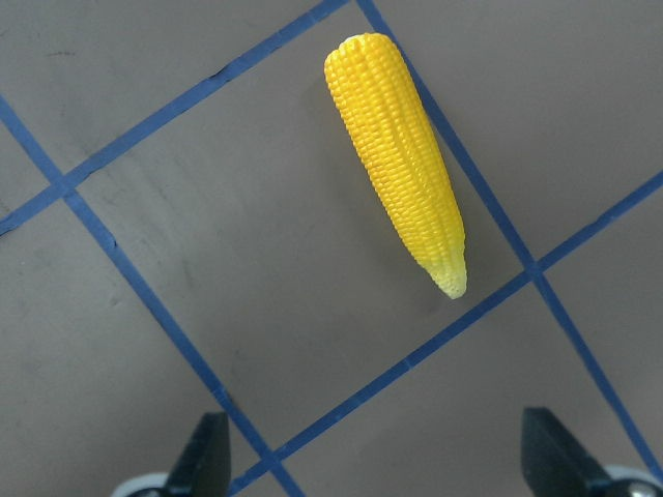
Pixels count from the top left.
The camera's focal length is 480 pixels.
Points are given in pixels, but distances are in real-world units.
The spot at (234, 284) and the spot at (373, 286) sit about 3.9 inches from each other.
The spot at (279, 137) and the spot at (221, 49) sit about 2.7 inches from each other.
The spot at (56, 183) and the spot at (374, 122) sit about 8.4 inches from each other.
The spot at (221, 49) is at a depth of 12.8 inches.
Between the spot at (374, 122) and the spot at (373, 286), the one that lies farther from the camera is the spot at (373, 286).
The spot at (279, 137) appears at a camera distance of 13.1 inches.
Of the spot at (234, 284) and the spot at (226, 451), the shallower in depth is the spot at (226, 451).
